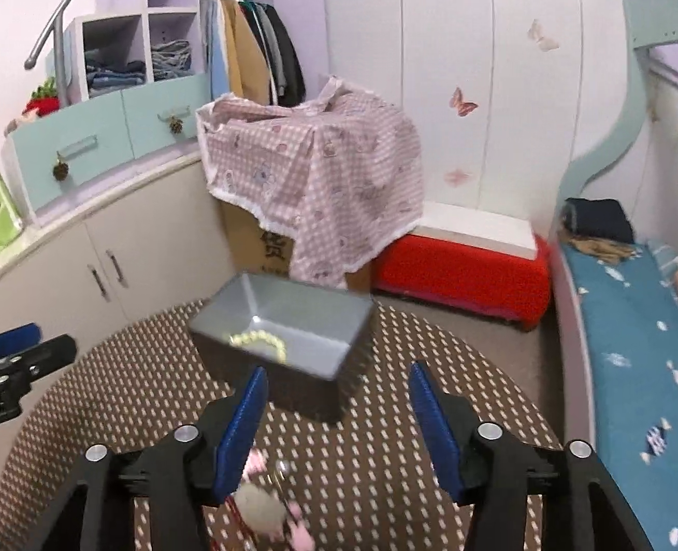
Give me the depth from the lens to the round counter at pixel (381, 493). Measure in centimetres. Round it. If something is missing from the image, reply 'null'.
19
